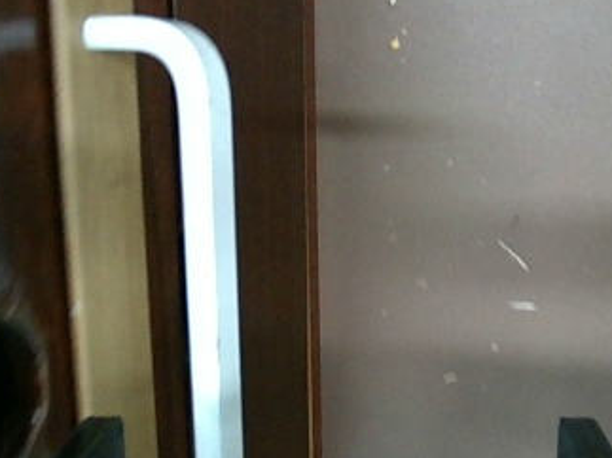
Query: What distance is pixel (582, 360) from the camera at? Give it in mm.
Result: Around 305 millimetres
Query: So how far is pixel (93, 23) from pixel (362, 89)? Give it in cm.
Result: Around 16.2 centimetres
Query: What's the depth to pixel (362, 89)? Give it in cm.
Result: Around 31.4 centimetres
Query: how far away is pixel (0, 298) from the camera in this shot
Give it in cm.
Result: Around 15.8 centimetres
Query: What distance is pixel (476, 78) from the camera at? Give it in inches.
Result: Around 11.6 inches
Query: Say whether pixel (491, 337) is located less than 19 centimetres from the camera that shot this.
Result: No
